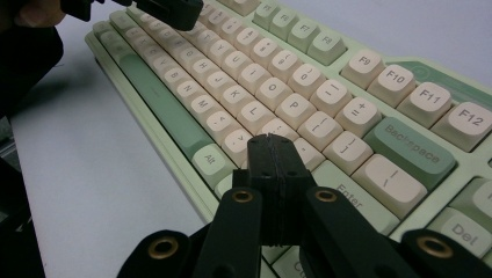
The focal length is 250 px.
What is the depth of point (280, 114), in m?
0.146
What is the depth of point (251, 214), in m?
0.062
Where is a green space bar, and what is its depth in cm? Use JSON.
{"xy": [187, 132], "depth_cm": 15.1}
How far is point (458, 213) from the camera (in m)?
0.101
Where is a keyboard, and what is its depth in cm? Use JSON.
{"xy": [383, 118], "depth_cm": 13.3}
